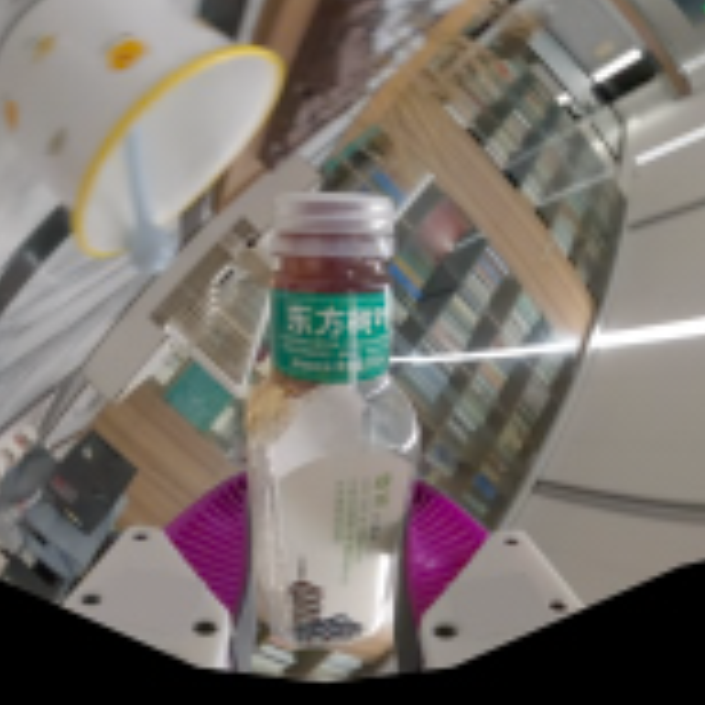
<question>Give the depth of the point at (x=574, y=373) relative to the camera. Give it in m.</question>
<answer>I'd estimate 3.2 metres.</answer>
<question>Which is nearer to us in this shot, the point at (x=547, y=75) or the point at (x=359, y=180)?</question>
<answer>That would be the point at (x=359, y=180).</answer>
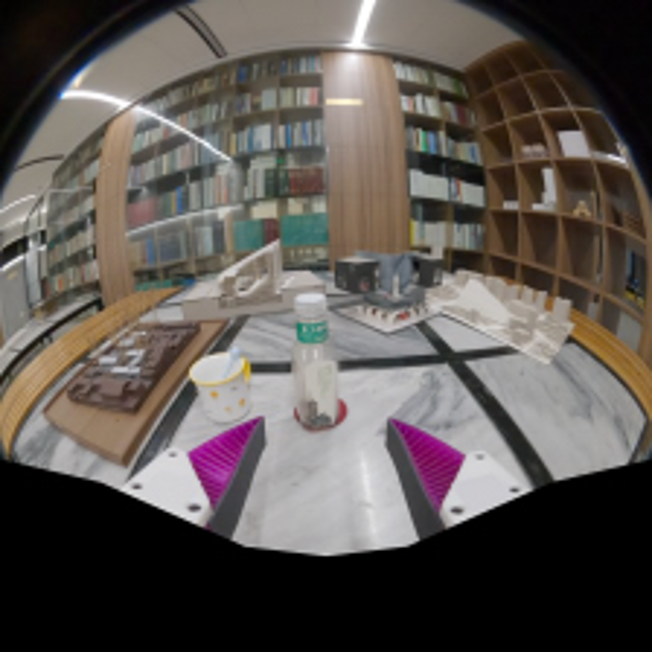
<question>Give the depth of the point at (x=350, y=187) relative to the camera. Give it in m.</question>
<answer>I'd estimate 2.1 metres.</answer>
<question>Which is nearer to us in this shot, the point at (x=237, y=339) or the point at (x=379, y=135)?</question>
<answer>That would be the point at (x=237, y=339).</answer>
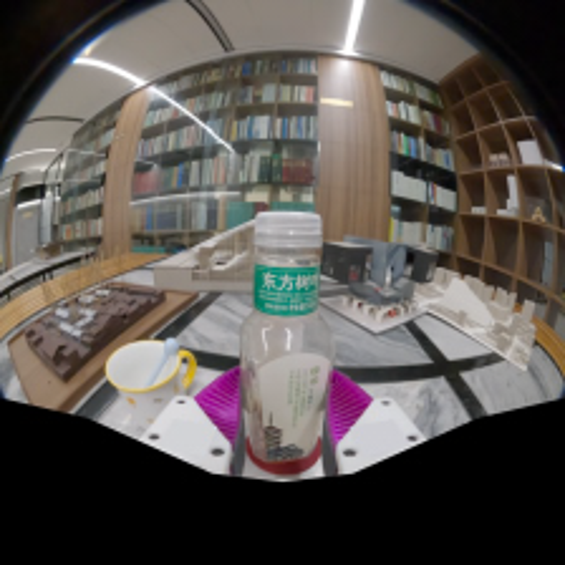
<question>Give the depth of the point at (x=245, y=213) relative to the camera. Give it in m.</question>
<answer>I'd estimate 2.1 metres.</answer>
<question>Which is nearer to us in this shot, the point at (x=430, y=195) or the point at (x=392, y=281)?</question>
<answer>That would be the point at (x=392, y=281).</answer>
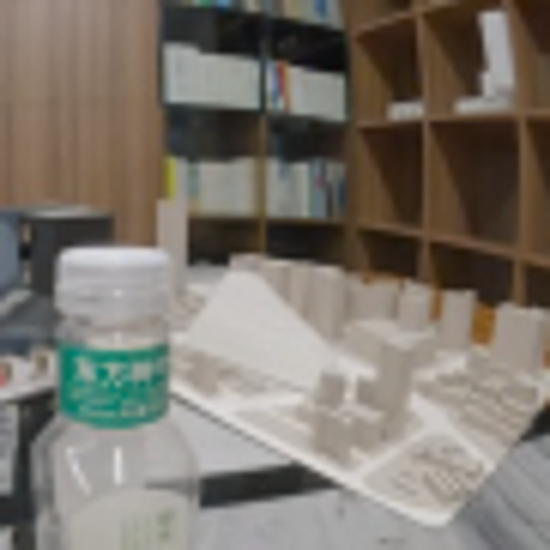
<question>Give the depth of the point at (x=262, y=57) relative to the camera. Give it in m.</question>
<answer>I'd estimate 2.8 metres.</answer>
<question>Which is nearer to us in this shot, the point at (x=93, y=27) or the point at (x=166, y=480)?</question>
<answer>That would be the point at (x=166, y=480).</answer>
